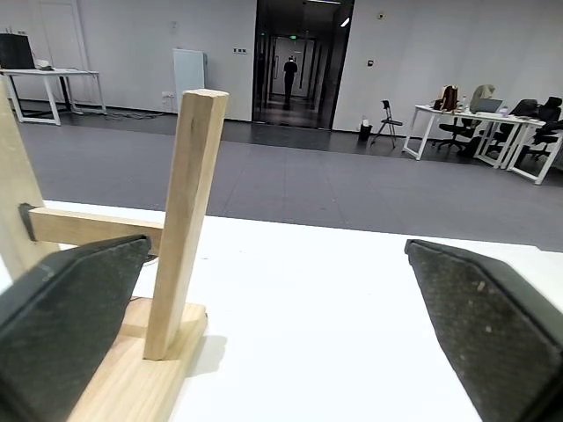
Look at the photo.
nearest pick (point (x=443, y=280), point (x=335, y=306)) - point (x=443, y=280)
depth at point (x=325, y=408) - 22.3cm
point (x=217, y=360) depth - 24.8cm
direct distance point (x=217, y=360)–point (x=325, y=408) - 10.2cm
